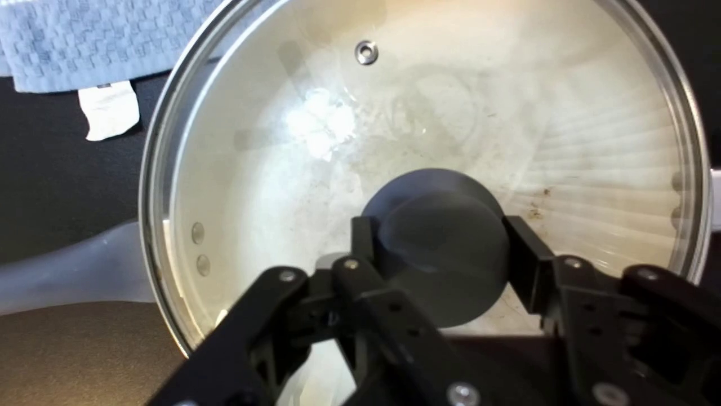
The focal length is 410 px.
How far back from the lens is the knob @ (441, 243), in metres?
0.151 m
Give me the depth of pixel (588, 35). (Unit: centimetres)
18.5 cm
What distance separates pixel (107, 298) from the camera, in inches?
11.2 in
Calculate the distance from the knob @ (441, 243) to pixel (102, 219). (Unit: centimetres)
24.2 cm
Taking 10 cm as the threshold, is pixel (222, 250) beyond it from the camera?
yep
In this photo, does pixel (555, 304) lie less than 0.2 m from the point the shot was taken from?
yep
